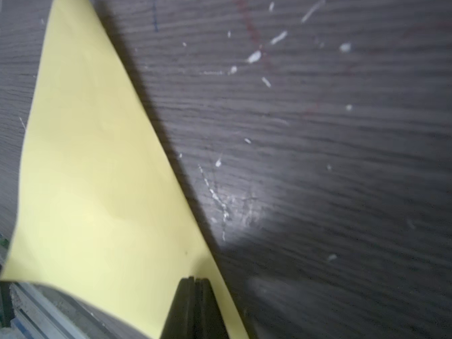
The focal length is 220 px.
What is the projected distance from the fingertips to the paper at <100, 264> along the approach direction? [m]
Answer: 0.028 meters
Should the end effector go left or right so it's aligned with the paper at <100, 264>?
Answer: left
